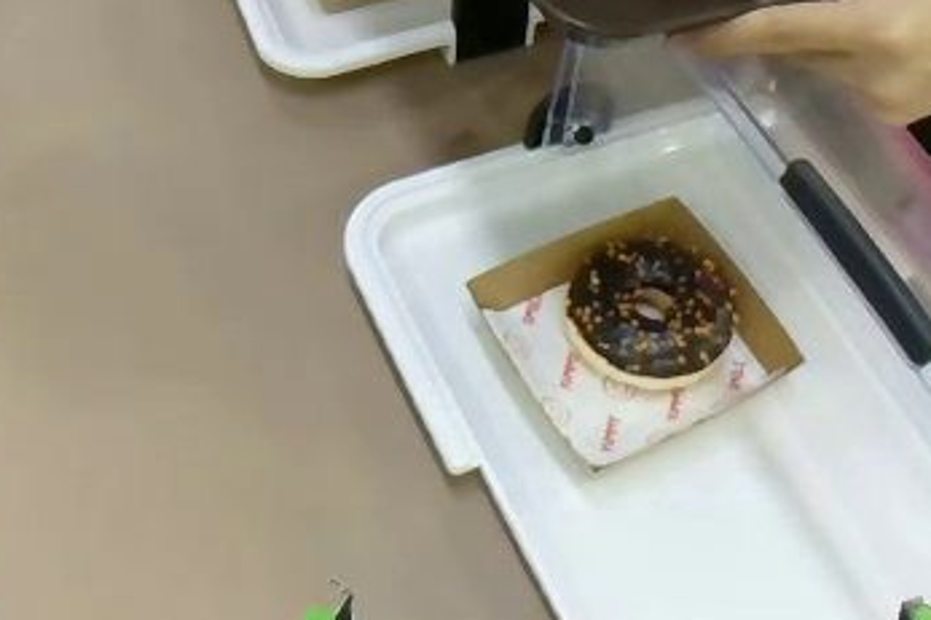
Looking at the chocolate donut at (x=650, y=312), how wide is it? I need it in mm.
91 millimetres

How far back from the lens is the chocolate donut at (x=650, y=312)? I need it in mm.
526 millimetres

